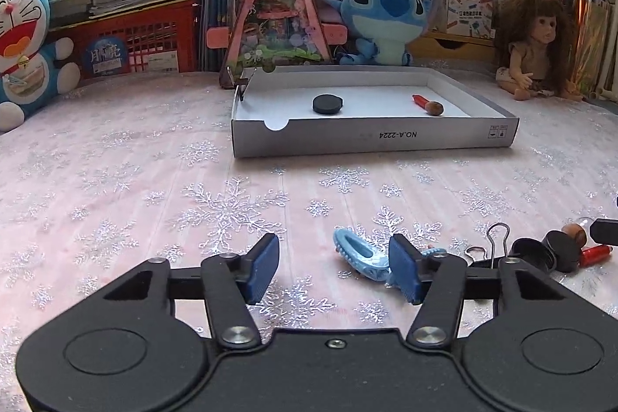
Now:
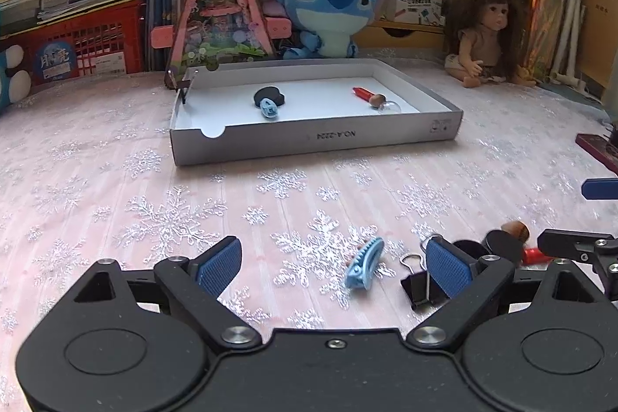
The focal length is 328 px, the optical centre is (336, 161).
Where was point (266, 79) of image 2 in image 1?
[323, 83]
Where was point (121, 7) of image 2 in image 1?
[176, 6]
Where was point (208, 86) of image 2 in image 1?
[264, 87]
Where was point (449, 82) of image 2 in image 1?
[500, 95]
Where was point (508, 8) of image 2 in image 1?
[556, 21]
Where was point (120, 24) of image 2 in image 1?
[174, 23]
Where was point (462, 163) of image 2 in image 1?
[519, 169]
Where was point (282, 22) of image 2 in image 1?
[338, 29]
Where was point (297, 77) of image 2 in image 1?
[354, 82]
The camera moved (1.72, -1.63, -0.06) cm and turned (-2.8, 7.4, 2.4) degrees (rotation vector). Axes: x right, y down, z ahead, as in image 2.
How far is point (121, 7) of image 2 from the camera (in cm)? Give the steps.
Same point in image 1: (176, 6)
Lens distortion: too large to triangulate
Depth by eye ≈ 41.7 cm
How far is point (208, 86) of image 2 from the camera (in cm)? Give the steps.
Same point in image 1: (264, 87)
Lens distortion: too large to triangulate
Depth by eye ≈ 44.5 cm
